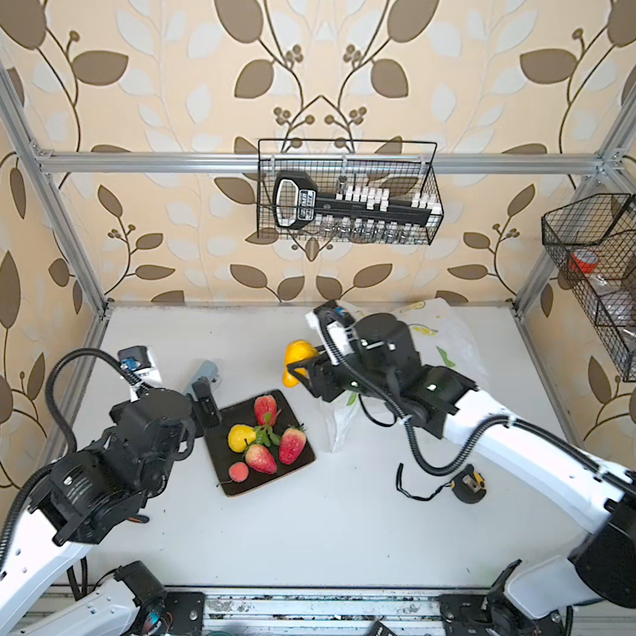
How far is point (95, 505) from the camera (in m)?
0.422
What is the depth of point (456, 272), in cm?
117.3
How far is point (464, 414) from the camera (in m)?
0.524
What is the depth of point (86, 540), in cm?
43.6
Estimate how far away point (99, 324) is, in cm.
124.8
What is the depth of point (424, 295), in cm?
124.5
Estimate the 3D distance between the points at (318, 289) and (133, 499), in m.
0.873
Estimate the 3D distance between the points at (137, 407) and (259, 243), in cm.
73.3
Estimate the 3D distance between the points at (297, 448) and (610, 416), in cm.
67.3
